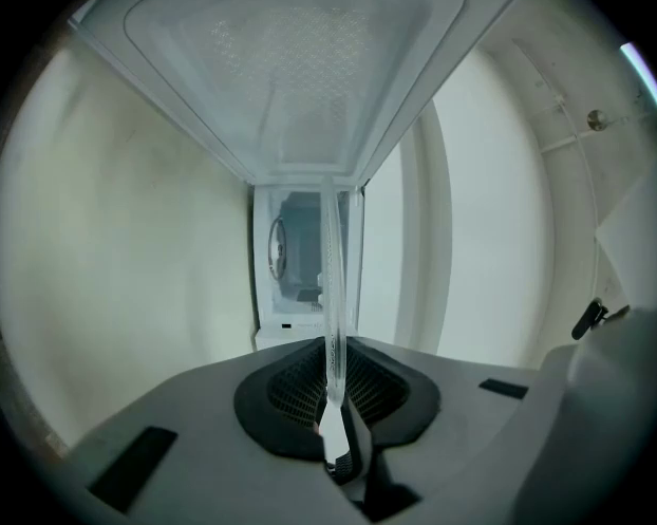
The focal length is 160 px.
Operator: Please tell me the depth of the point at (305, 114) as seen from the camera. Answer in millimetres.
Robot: 128 mm
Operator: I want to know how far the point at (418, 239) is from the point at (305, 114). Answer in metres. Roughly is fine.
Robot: 0.76 m
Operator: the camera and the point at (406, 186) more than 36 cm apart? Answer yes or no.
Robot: Yes
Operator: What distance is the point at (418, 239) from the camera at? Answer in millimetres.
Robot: 724 mm
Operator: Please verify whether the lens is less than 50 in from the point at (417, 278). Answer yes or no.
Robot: Yes
